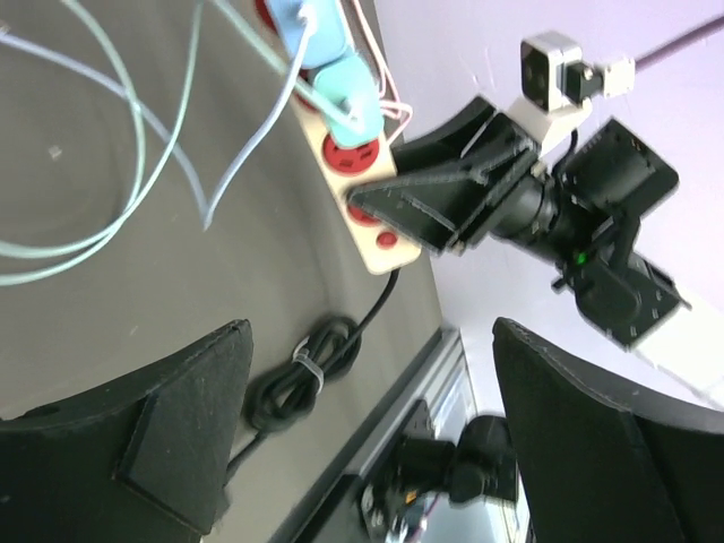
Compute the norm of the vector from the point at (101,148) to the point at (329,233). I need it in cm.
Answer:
24.1 cm
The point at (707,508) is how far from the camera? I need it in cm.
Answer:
5.6 cm
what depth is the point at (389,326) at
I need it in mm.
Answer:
568 mm
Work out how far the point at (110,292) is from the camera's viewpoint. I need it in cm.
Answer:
25.5 cm
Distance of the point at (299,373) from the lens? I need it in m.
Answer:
0.370 m
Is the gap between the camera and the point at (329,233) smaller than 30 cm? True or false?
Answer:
false
